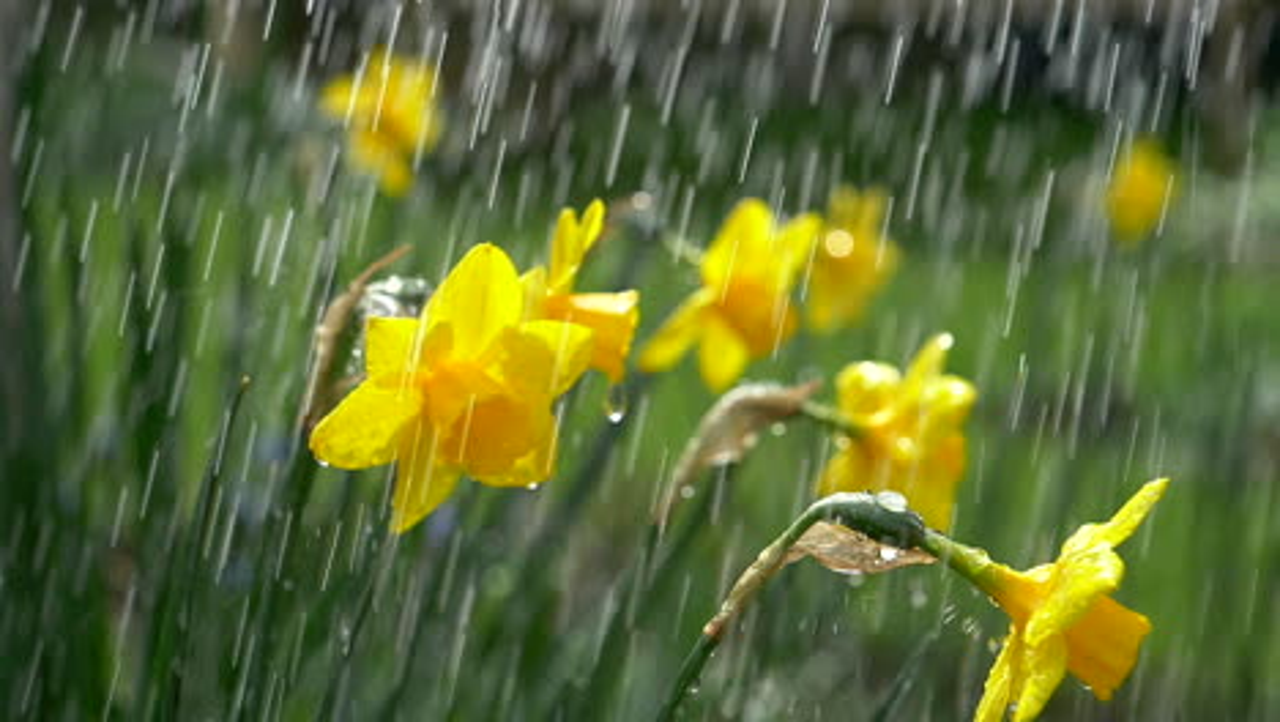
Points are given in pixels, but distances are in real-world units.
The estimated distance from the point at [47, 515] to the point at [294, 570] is 6.8cm.
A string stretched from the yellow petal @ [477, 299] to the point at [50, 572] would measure 13.7cm.
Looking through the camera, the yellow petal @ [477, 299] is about 68.8cm away.
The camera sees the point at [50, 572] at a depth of 71.9cm.
